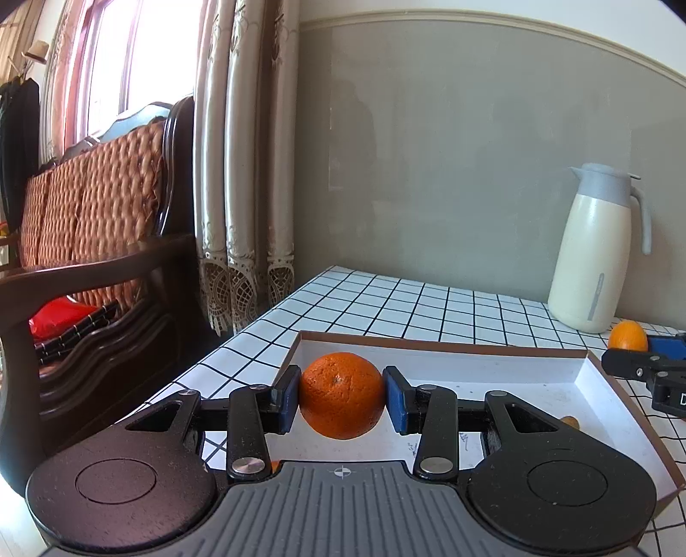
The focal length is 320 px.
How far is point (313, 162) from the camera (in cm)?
64.1
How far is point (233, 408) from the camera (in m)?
0.086
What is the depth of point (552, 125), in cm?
44.3
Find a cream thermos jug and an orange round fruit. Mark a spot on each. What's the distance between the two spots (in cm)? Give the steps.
Cream thermos jug: at (596, 240), depth ≈ 37.9 cm
Orange round fruit: at (341, 395), depth ≈ 12.5 cm
Gap across the image ≈ 41.6 cm
Depth gap = 37.9 − 12.5 = 25.4 cm
Total distance = √(gap across the image² + depth gap²) = √(41.6² + 25.4²) = 48.7 cm
